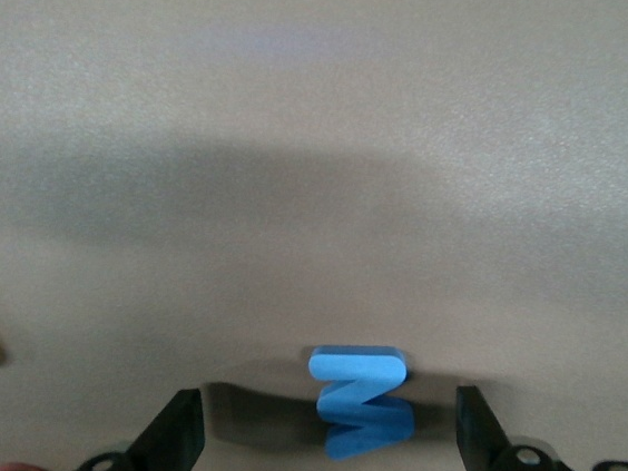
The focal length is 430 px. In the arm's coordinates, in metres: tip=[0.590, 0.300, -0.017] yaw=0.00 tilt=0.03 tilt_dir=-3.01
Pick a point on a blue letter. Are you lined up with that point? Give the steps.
Blue letter: at (372, 421)
Where the gripper would land: (330, 393)
Error right in the image ~ 0.016 m
Error up in the image ~ 0.000 m
Image right, in the arm's axes = (cos(yaw), sin(yaw)) = (cos(0.00), sin(0.00)) = (1.000, 0.000)
Image up, in the arm's axes = (-sin(yaw), cos(yaw)) = (0.000, 1.000)
Move = error right * image right + error up * image up = 0.016 * (1.000, 0.000) + 0.000 * (0.000, 1.000) = (0.016, 0.000) m
Target = tip + move = (0.590, 0.300) + (0.016, 0.000) = (0.606, 0.300) m
Length of the move = sqrt(0.016**2 + 0.000**2) = 0.016 m
Lined up (within 0.02 m)? 0.016 < 0.02, so yes
